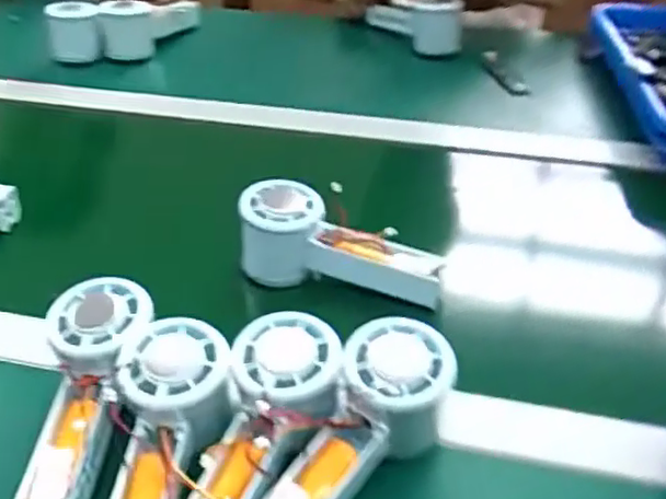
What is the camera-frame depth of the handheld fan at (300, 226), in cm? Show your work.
Edge pixels: (241, 231), (443, 259)
Real size across the view ~ 14.5 cm
Size in the image = sqrt((443 - 241)**2 + (259 - 231)**2) = 204 px
Focal length ~ 710 px
Distance from the camera = focal length * real size / size in the image = 710 * 14.5 / 204 = 50.5 cm
